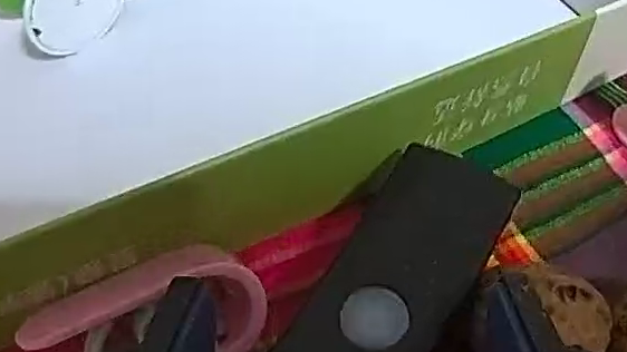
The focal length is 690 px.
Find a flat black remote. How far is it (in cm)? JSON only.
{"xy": [392, 308], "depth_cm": 12.5}
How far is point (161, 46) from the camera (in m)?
0.199
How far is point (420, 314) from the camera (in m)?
0.125
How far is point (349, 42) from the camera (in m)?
0.205
